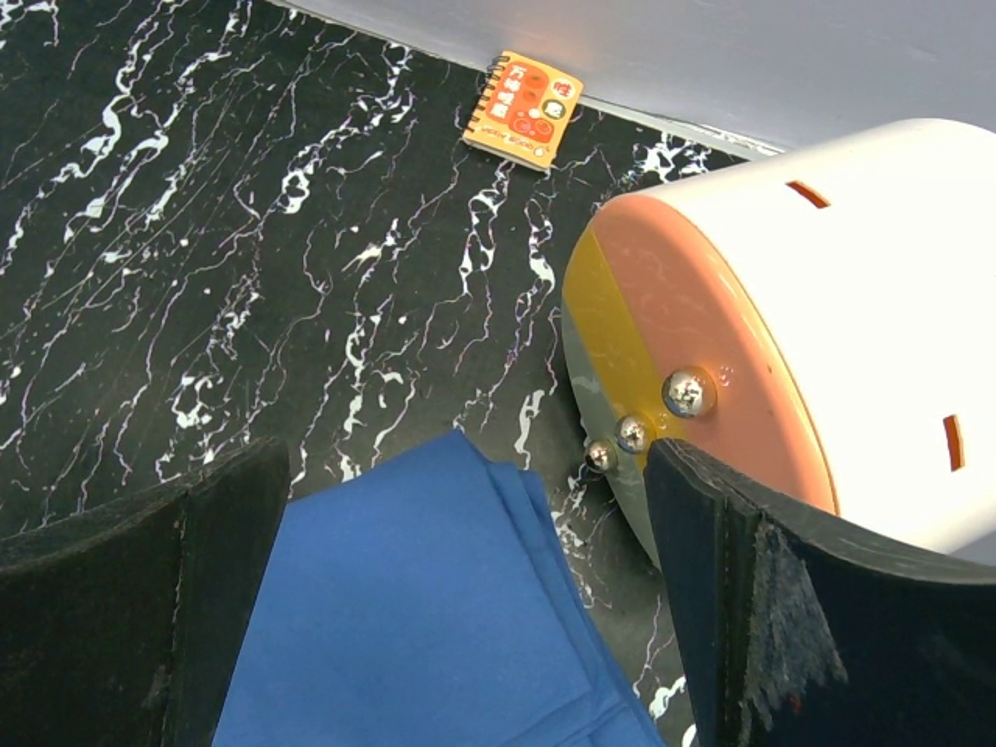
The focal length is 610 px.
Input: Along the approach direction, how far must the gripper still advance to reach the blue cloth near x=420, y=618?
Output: 36 mm.
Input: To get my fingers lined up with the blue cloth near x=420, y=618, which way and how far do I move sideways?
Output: 36 mm to the left.
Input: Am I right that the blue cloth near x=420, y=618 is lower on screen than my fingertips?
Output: Yes.
